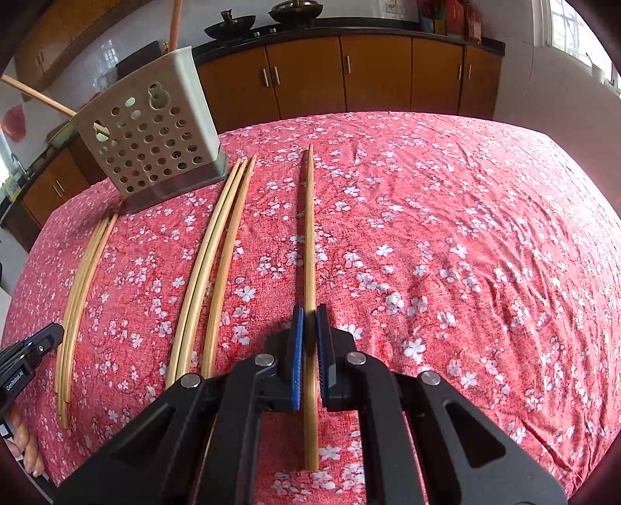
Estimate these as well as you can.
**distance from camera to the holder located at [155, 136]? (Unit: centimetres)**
17.0

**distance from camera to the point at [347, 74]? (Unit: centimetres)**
102.5

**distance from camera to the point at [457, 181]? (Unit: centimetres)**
19.0

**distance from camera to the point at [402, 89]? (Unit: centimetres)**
110.3

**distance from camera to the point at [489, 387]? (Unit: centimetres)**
8.8

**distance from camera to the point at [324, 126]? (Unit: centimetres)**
28.1

